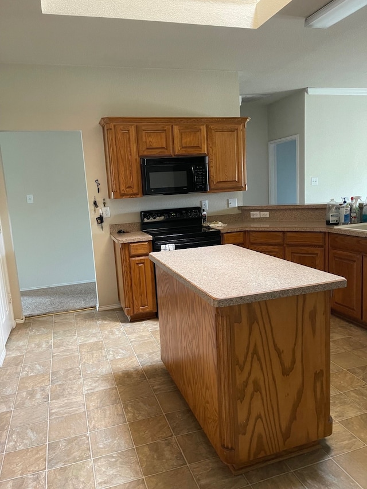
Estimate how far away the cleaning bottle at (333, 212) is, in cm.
354.1
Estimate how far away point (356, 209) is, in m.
3.594
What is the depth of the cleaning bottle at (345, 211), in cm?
353.7
